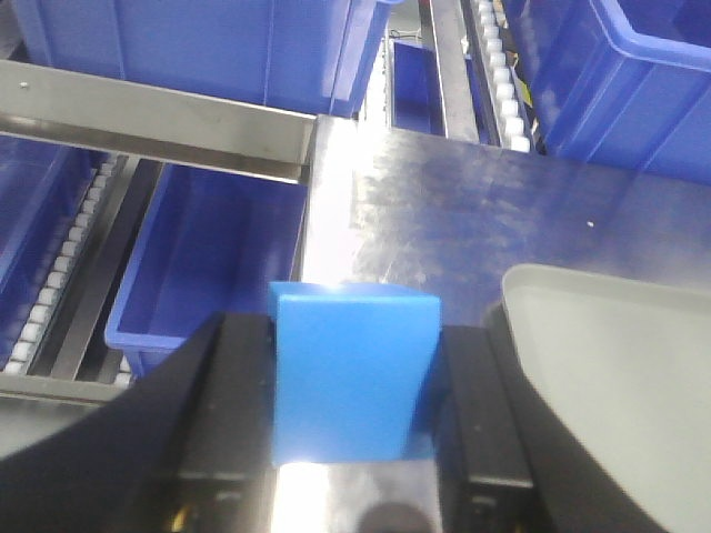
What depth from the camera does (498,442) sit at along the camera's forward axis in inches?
3.26

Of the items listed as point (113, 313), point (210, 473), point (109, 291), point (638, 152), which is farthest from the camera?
point (109, 291)

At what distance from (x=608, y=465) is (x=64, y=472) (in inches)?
12.69

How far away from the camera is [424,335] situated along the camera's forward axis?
0.353 feet

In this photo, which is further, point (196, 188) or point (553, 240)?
point (196, 188)

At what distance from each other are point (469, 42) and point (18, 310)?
2.783 feet

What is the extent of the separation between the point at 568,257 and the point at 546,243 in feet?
0.066

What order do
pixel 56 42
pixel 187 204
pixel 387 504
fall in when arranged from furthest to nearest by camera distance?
pixel 187 204
pixel 56 42
pixel 387 504

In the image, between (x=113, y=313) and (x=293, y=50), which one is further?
(x=113, y=313)

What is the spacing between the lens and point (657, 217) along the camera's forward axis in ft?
1.720

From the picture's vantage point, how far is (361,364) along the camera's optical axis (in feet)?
0.349

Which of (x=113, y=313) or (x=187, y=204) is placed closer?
(x=113, y=313)

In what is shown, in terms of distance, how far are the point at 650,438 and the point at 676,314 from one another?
123 mm

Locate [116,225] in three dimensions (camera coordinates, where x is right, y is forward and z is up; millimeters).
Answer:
(-455, 1115, 32)

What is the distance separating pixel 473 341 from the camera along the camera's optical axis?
108 millimetres

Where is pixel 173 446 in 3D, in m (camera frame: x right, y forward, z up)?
(-0.022, 0.074, -0.027)

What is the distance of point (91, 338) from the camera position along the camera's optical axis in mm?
955

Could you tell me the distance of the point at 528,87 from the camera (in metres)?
0.672

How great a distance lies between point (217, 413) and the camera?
8.6 centimetres

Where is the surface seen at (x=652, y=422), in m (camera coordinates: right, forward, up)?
(0.189, 0.342, -0.111)

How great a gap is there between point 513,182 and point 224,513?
0.482 metres

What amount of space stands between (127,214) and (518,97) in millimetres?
803

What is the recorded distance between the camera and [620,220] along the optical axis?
1.667 feet
